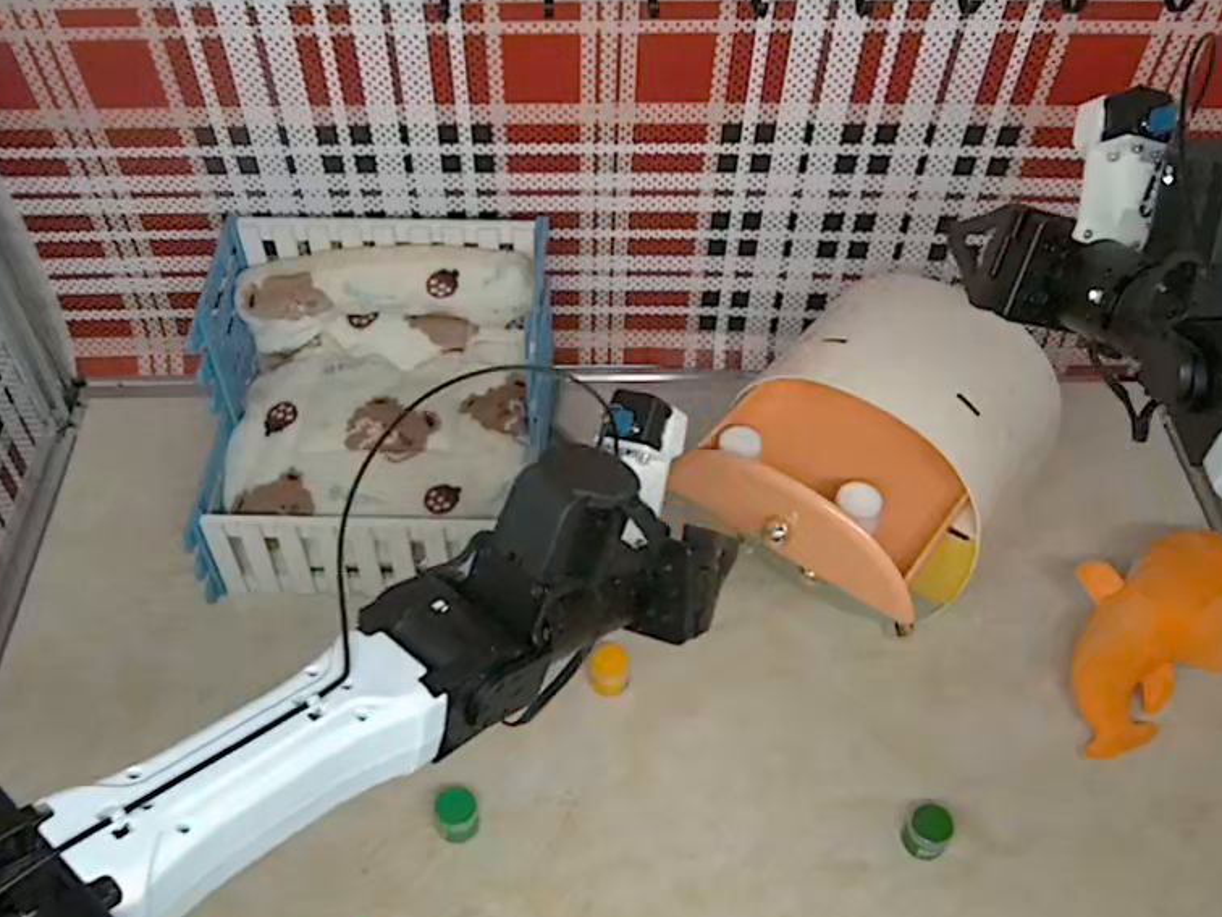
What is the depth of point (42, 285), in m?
1.206
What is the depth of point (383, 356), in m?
1.140
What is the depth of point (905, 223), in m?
1.151
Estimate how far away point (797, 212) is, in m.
1.147
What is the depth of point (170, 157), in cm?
109.2
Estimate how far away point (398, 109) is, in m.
1.050
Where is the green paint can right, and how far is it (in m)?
(930, 833), 0.897 m
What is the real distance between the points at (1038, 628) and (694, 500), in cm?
36.7
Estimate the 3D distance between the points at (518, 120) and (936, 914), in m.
0.745
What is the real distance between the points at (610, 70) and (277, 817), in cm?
73.4
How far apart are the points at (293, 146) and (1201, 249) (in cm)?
77.7
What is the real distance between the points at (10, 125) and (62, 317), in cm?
24.3
